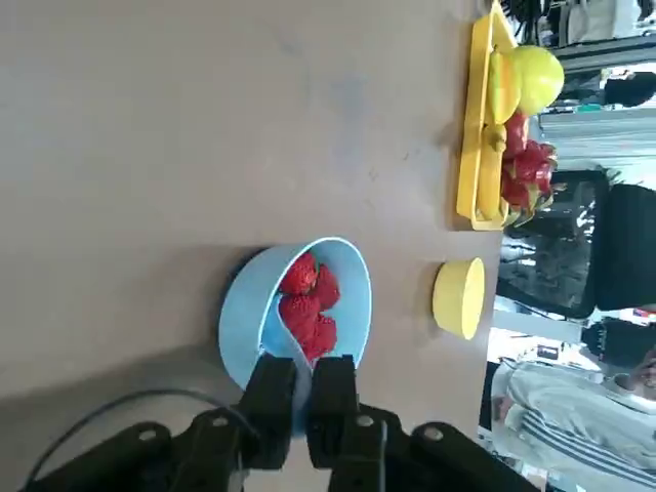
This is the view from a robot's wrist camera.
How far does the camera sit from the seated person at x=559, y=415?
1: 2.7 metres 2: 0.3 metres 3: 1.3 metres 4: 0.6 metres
3
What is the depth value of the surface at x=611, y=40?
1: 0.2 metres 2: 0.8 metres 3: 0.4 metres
2
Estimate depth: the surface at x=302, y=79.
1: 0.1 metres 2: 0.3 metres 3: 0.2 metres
2
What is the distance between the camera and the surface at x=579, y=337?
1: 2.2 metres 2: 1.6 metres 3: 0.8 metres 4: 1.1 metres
1
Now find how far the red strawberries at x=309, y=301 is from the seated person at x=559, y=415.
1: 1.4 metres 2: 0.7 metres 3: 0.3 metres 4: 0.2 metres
1
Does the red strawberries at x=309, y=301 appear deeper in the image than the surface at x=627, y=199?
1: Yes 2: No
2
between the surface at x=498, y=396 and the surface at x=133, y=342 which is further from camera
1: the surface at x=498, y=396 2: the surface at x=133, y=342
1
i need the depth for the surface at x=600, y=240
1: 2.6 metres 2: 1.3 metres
2
